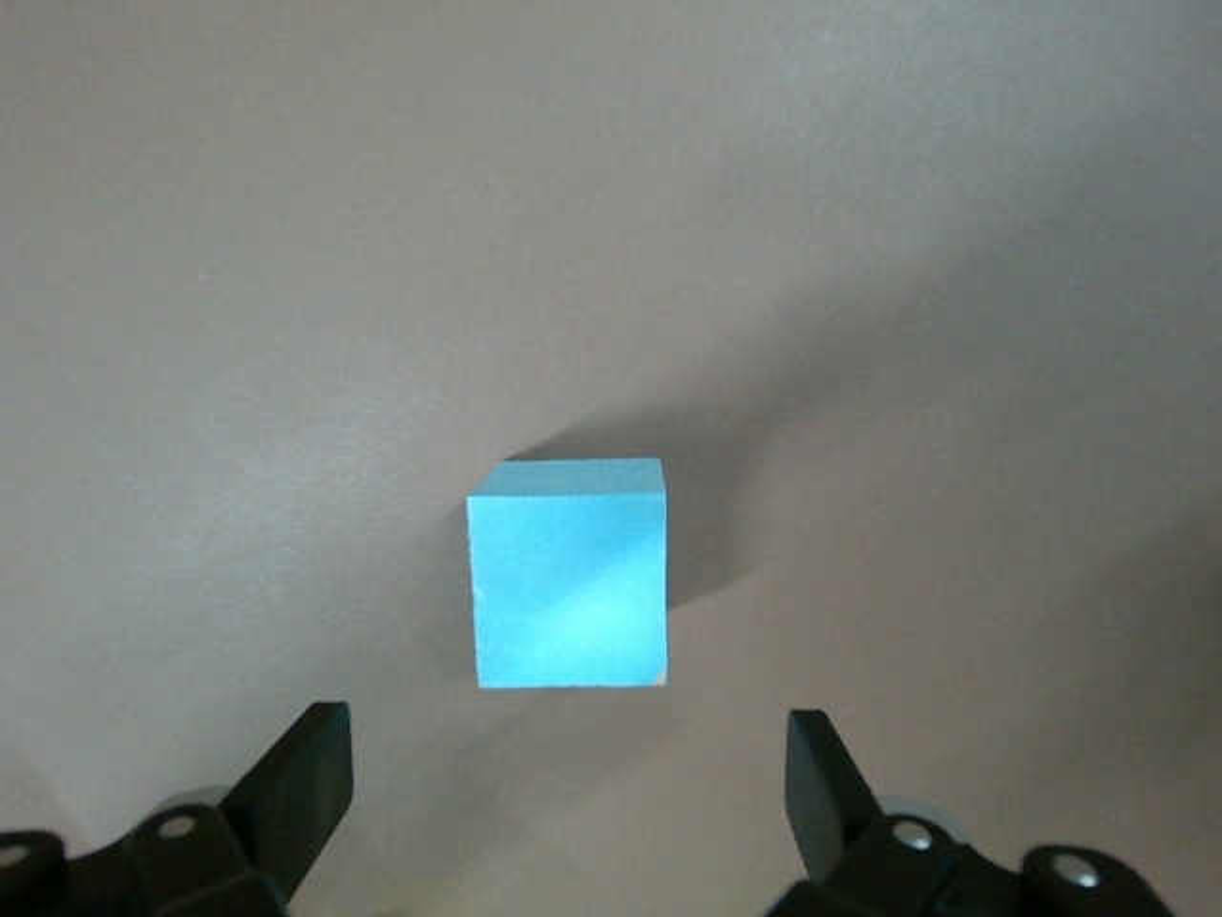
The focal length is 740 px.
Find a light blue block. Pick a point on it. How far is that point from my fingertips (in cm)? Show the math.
Where the fingertips would meet: pixel (570, 746), depth ~ 16.4 cm
Light blue block: pixel (566, 535), depth ~ 22.1 cm
Ahead = object depth - fingertip depth = 22.1 - 16.4 = 5.7 cm
Right of the fingertips ~ -0.5 cm
Down from the fingertips ~ -4.2 cm
Straight-line distance = sqrt(ahead**2 + right**2 + down**2) = sqrt(5.7**2 + (-0.5)**2 + (-4.2)**2) = 7.1 cm
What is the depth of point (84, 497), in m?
0.28
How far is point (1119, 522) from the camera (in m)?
0.27
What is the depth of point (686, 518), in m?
0.28
